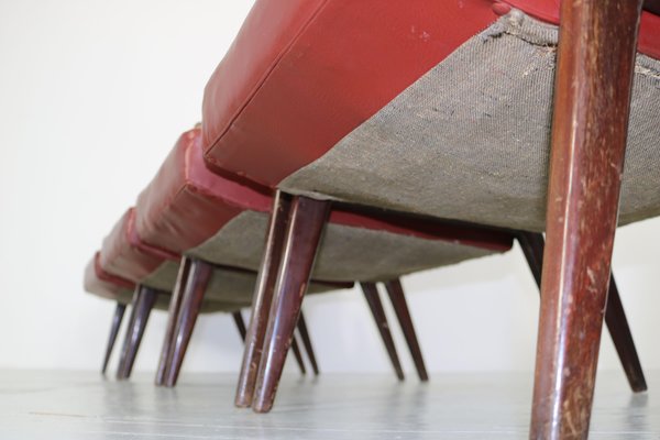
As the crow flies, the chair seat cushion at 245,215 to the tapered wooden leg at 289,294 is 25 cm.
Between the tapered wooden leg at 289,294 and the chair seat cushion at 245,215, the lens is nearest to the tapered wooden leg.
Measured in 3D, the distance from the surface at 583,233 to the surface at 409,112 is 28 cm.
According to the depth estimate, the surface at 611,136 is 96 cm from the camera.
